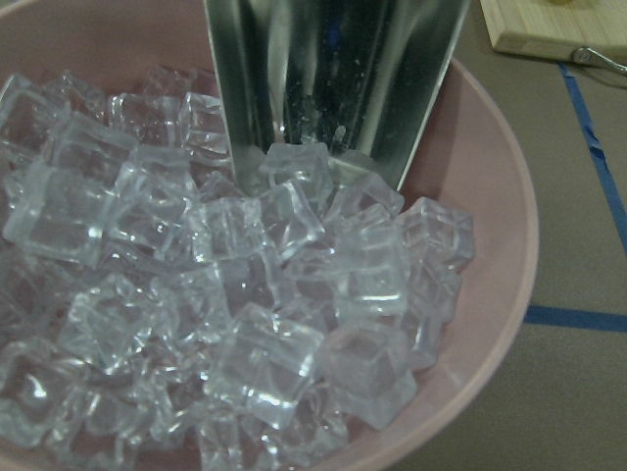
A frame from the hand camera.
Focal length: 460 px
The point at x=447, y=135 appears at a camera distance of 193 millimeters.
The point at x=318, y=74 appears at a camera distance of 199 millimeters.
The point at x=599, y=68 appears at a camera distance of 364 millimeters.
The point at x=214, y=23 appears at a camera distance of 173 millimeters.
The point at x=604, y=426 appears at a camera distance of 217 millimeters.
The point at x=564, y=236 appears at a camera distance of 273 millimeters.
